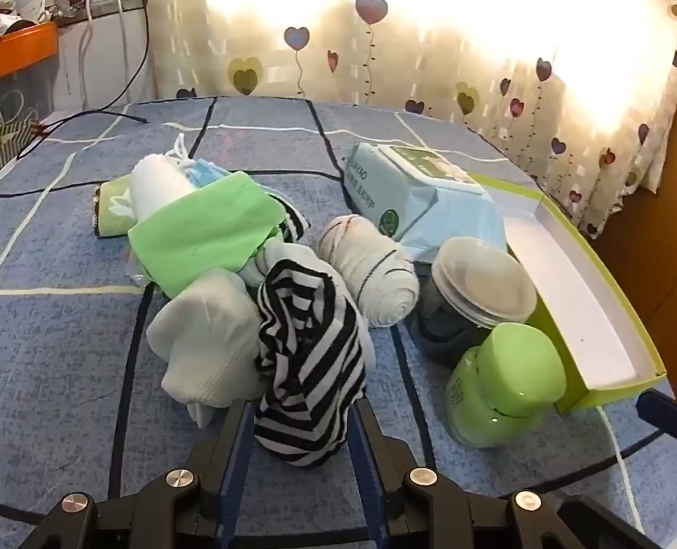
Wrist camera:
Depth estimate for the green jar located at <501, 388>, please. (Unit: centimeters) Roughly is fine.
roughly 15cm
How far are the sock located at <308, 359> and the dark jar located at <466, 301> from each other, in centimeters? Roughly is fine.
roughly 9cm
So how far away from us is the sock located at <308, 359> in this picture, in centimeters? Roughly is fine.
roughly 15cm
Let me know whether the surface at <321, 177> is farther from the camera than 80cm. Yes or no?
no
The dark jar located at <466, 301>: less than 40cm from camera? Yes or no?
yes
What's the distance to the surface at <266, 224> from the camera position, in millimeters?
roughly 198mm
